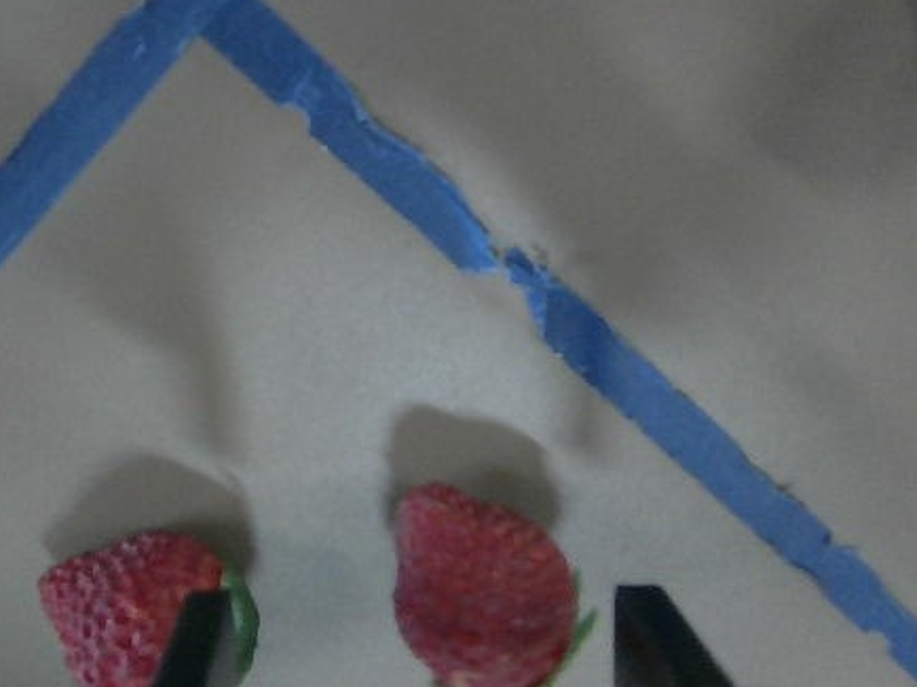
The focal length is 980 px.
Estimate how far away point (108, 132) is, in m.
0.149
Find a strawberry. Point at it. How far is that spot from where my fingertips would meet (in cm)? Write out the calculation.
Where the fingertips would meet: pixel (422, 637), depth ~ 16.0 cm
Strawberry: pixel (487, 597), depth ~ 15.7 cm
Ahead = object depth - fingertip depth = 15.7 - 16.0 = -0.3 cm
Right of the fingertips ~ 1.0 cm
Down from the fingertips ~ -0.8 cm
Distance = sqrt(ahead**2 + right**2 + down**2) = sqrt((-0.3)**2 + 1.0**2 + (-0.8)**2) = 1.3 cm
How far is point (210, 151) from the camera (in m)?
0.150
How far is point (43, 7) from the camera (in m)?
0.142
